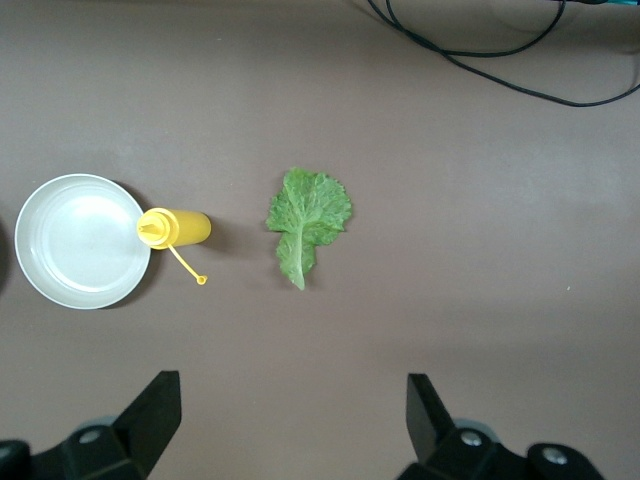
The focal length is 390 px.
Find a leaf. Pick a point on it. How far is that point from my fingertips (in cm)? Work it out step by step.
Where the fingertips would meet: at (296, 382), depth ≈ 16.4 cm
Leaf: at (310, 210), depth ≈ 56.3 cm
Forward = object depth − fingertip depth = 56.3 − 16.4 = 39.9 cm
Right of the fingertips ≈ -0.7 cm
Down from the fingertips ≈ -10.5 cm
Total distance = √(forward² + right² + down²) = √(39.9² + (-0.7)² + (-10.5)²) = 41.3 cm
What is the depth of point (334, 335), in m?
0.595
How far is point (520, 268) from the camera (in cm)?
58.8
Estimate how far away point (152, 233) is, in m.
0.426
